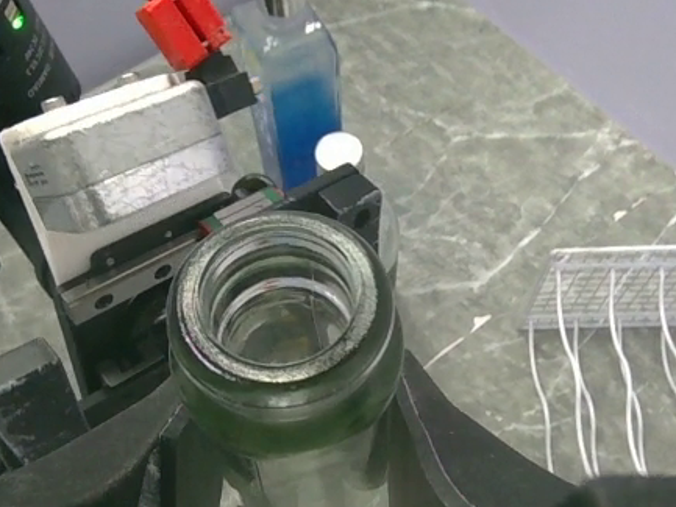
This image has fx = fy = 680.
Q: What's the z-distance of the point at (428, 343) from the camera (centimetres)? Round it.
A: 65 centimetres
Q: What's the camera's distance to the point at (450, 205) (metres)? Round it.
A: 0.72 metres
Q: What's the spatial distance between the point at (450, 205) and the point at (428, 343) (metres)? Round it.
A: 0.16 metres
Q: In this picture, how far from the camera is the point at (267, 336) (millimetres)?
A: 109 millimetres
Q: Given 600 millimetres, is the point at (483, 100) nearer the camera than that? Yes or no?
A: no
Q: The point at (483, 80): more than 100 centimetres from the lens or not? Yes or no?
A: no
